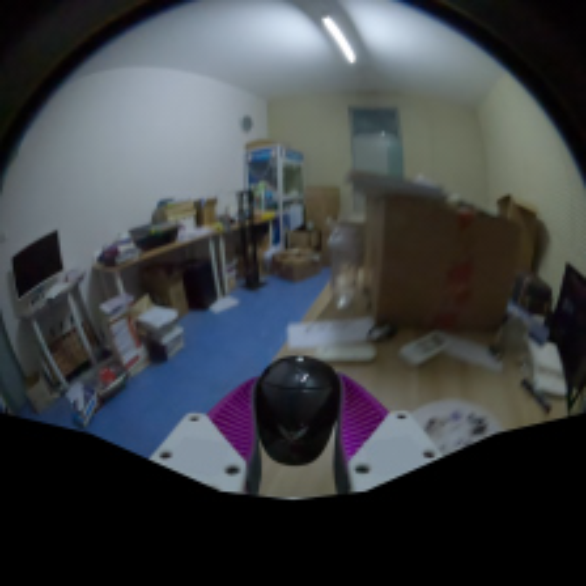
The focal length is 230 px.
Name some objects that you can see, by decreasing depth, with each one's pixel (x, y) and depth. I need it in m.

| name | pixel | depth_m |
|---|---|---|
| large cardboard box | [296, 239] | 3.319 |
| metal shelf | [273, 160] | 3.082 |
| large cardboard box | [294, 265] | 2.744 |
| large cardboard box | [205, 210] | 2.309 |
| large cardboard box | [176, 210] | 2.032 |
| large cardboard box | [166, 283] | 1.867 |
| clear plastic jar | [346, 241] | 0.586 |
| large cardboard box | [430, 262] | 0.443 |

